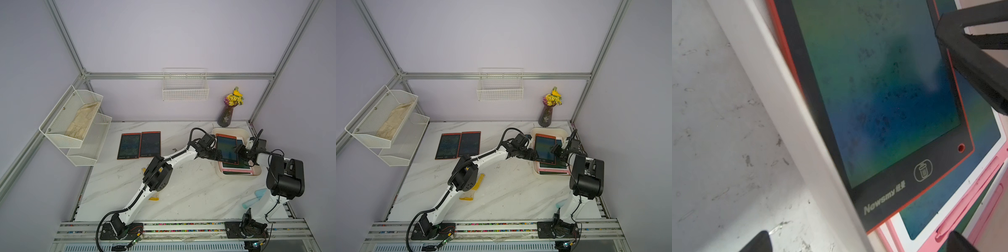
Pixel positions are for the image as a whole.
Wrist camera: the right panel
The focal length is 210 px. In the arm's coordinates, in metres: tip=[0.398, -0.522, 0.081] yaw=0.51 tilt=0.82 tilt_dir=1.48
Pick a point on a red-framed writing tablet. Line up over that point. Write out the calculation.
Red-framed writing tablet: pixel (875, 73)
Where the gripper would land: (823, 218)
Offset right in the picture ≈ 0.012 m
Offset up in the picture ≈ 0.083 m
Picture right, in the arm's axes = (cos(yaw), sin(yaw)) = (cos(0.51), sin(0.51)) = (0.873, 0.488)
Picture up, in the arm's axes = (-sin(yaw), cos(yaw)) = (-0.488, 0.873)
Move = offset right × picture right + offset up × picture up = 0.012 × (0.873, 0.488) + 0.083 × (-0.488, 0.873) = (-0.030, 0.078) m
New position = tip + move = (0.398, -0.522) + (-0.030, 0.078) = (0.368, -0.444) m
Distance to move = √((-0.030)² + 0.078²) = 0.084 m
Lined up before the move (within 0.02 m)? 0.084 ≥ 0.02, so no
